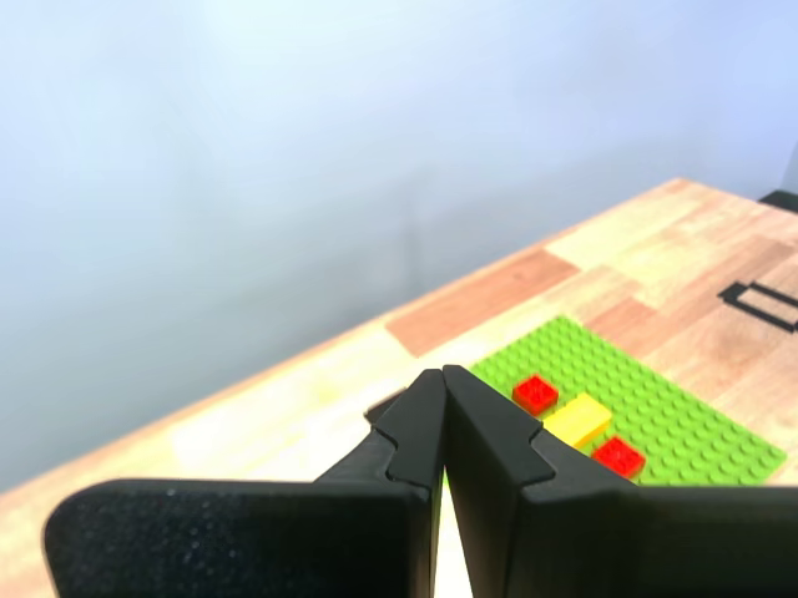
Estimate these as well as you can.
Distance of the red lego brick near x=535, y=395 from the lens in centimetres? 47.7 centimeters
